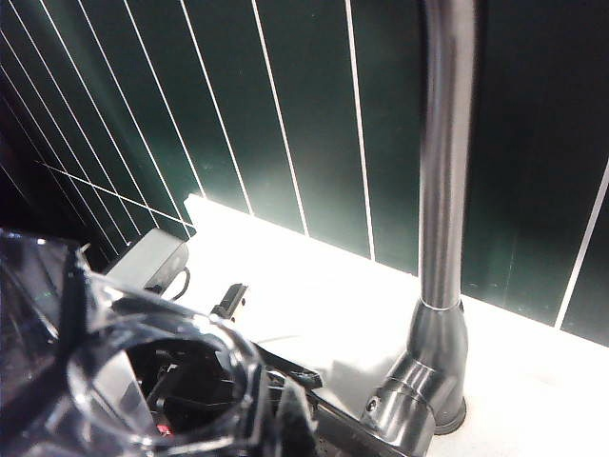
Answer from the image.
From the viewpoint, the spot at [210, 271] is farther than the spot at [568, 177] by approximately 10.4 in.
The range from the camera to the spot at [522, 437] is 12.8 in.
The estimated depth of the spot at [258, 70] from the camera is 13.4 in.
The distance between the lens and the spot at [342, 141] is 13.2 in.
